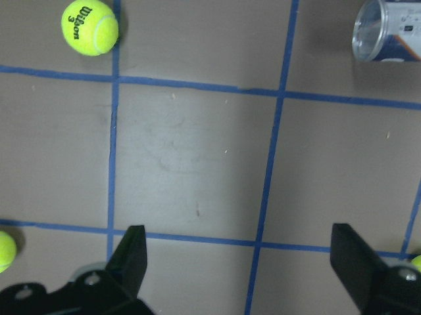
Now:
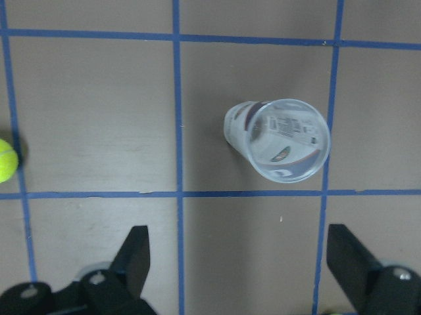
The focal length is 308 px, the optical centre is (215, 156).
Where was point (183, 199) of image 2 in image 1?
[284, 99]
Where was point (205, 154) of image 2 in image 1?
[316, 51]
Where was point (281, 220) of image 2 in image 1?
[388, 136]
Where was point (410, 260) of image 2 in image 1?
out of view
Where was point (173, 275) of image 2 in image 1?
[261, 188]
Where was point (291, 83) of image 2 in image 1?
out of view
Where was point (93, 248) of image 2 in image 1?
[180, 147]
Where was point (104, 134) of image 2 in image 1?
[210, 16]
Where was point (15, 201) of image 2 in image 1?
[106, 85]
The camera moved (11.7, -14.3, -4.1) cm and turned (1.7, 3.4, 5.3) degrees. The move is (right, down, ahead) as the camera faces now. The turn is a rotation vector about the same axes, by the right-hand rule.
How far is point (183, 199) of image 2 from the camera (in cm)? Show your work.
Match in image 1: (284, 99)
Lens distortion: small
With the camera's turn undone = (284, 99) rotated by (-1.7, -3.4, -5.3) degrees = (260, 104)
Parallax in y = 104 - 199 = -95 px
Pixels from centre = 104 - 156 = -52 px
Depth = (focal length * move down - pixels from centre * move ahead) / parallax = (308 * (-14.3) - (-52) * (-4.1)) / (-95) = (-4404.4 - 213.2) / (-95) = -4617.6 / (-95) = 48.6 cm
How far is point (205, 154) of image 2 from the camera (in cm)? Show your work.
Match in image 1: (316, 51)
Lens distortion: small
With the camera's turn undone = (316, 51) rotated by (-1.7, -3.4, -5.3) degrees = (286, 55)
Parallax in y = 55 - 154 = -99 px
Pixels from centre = 55 - 156 = -101 px
Depth = (focal length * move down - pixels from centre * move ahead) / parallax = (308 * (-14.3) - (-101) * (-4.1)) / (-99) = (-4404.4 - 414.1) / (-99) = -4818.5 / (-99) = 48.7 cm
